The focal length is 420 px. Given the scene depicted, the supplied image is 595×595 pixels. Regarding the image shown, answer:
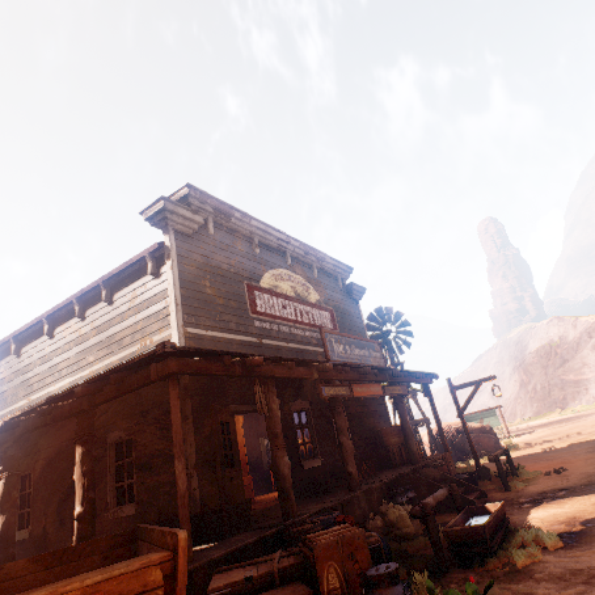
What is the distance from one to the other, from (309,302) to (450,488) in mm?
8103

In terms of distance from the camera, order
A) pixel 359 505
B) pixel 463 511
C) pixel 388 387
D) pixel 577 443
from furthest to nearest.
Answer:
pixel 577 443 → pixel 388 387 → pixel 359 505 → pixel 463 511

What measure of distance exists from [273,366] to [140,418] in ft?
11.3

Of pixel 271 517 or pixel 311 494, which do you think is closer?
pixel 271 517

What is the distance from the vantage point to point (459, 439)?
21659mm

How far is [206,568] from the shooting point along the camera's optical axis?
5724mm

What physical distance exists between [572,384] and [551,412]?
4.33 meters

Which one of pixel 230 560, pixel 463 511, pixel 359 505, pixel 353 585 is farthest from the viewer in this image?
pixel 359 505

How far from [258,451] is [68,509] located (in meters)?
10.3

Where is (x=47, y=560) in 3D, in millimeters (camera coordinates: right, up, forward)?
(-2638, -2784, 4818)

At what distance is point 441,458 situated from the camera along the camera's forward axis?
14024mm

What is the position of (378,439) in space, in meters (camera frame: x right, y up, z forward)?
(2.80, -4.85, 14.50)

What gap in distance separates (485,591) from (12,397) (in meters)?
13.2

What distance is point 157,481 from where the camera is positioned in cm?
878

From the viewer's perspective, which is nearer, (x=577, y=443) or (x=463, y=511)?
(x=463, y=511)

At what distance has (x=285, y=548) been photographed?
6643mm

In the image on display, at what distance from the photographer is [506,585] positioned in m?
5.10

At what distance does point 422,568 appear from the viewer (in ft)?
21.5

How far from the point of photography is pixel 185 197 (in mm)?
11001

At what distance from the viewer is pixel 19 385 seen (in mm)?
12779

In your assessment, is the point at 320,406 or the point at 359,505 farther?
the point at 320,406

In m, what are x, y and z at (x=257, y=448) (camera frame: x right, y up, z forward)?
(-1.77, -6.89, 19.79)

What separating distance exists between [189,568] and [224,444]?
12.5ft
